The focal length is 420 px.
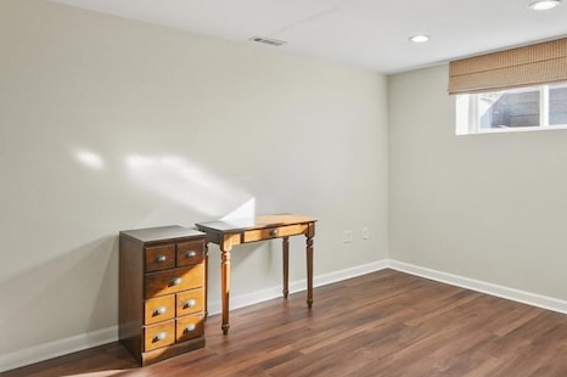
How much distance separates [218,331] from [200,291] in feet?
1.52

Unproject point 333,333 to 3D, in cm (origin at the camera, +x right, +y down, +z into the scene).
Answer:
(37, 105, 310)

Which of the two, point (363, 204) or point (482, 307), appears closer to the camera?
point (482, 307)

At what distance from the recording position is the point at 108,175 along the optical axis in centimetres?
305

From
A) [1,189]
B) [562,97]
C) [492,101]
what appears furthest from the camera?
[492,101]

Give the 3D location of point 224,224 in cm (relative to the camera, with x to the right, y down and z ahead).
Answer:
(-45, 28, 338)

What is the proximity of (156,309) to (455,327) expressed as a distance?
7.01 ft

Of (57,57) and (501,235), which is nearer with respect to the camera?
(57,57)

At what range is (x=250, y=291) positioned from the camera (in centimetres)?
377

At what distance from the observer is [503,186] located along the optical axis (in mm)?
3748

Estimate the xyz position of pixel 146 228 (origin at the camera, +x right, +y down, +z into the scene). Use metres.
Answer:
(-0.99, 0.28, 3.23)

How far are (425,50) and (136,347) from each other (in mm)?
3238

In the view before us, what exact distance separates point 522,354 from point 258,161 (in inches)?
97.6

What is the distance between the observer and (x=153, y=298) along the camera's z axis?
9.04ft

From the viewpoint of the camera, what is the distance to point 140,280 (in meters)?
2.75

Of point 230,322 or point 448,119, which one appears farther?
point 448,119

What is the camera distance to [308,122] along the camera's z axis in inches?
161

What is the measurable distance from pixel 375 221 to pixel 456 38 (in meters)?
2.20

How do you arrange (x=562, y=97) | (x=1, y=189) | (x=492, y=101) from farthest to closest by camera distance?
1. (x=492, y=101)
2. (x=562, y=97)
3. (x=1, y=189)

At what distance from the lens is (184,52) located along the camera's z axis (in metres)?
3.30

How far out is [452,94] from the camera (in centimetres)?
406

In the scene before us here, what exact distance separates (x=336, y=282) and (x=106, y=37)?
300 cm

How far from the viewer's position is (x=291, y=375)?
2.54 m
